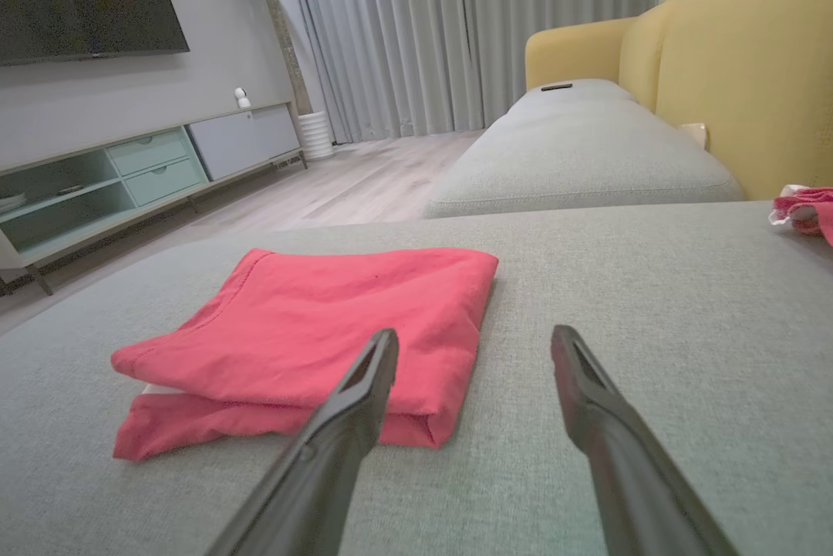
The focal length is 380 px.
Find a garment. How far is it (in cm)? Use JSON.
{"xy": [257, 357], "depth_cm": 21.7}
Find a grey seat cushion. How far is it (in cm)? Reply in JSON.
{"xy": [580, 151], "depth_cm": 72.1}
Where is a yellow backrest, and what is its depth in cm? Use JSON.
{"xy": [817, 79], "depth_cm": 46.2}
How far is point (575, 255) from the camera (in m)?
0.320
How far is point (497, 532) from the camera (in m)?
0.159
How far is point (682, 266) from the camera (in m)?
0.287
